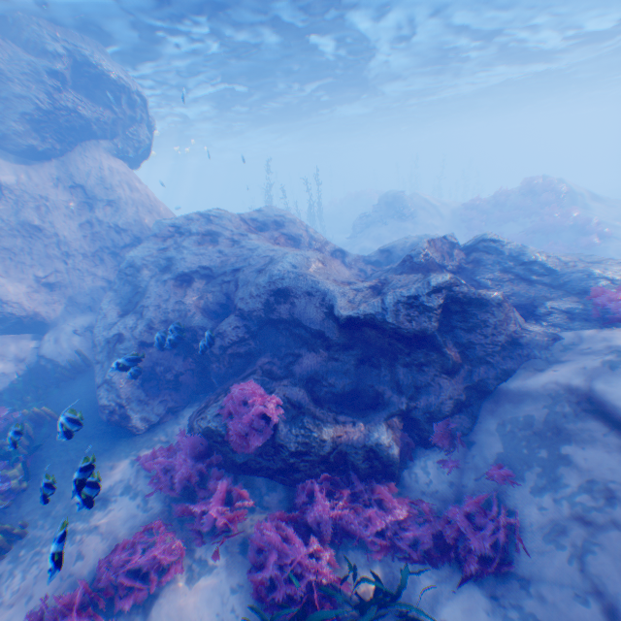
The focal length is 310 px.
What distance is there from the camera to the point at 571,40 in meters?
20.5

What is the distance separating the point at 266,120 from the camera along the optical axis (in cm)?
3241

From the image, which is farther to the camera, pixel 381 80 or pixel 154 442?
pixel 381 80

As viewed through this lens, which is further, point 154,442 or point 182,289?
point 182,289

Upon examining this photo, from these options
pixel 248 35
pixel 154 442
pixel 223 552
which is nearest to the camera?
pixel 223 552

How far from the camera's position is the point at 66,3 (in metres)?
10.6

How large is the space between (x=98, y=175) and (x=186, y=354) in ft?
31.7

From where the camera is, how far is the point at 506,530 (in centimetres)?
497

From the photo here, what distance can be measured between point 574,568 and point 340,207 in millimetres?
39282

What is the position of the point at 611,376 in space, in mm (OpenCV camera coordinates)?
(4969, 1096, 5121)

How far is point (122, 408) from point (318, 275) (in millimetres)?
6055

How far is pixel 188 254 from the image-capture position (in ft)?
33.8

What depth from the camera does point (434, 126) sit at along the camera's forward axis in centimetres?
5378

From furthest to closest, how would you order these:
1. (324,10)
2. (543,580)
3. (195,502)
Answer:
(324,10)
(195,502)
(543,580)

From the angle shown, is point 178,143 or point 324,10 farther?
point 178,143

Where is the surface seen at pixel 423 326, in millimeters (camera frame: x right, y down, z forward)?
(2308, 327, 6340)

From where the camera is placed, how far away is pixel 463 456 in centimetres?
630

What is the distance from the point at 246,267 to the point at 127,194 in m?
7.66

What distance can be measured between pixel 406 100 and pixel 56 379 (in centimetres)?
3650

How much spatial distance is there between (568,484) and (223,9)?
1778 centimetres

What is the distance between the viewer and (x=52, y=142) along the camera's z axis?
11750 mm

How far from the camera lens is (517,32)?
18047mm

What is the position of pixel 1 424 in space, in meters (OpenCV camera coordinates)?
(-7.84, 2.89, 7.88)
